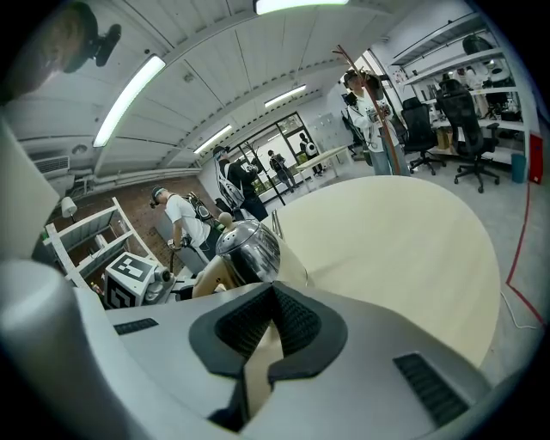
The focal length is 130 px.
Prompt: How far is the kettle at (250, 250) from where the picture was taken? Answer in centimetres.
Response: 20.9 centimetres

Prompt: Need the farther of the surface at (312, 278) and the surface at (173, 128) from the camera.
Response: the surface at (173, 128)

Prompt: How far into the scene is the surface at (363, 252), counting from the camera? Answer in centimetres.
Response: 27.5 centimetres

Prompt: Between the surface at (259, 135) and the kettle at (250, 250), what's the distance? Answer in centimetres.
Response: 520.4 centimetres

Prompt: What's the camera depth reading for the surface at (259, 135)? Answer in centimetres.
Response: 433.4 centimetres

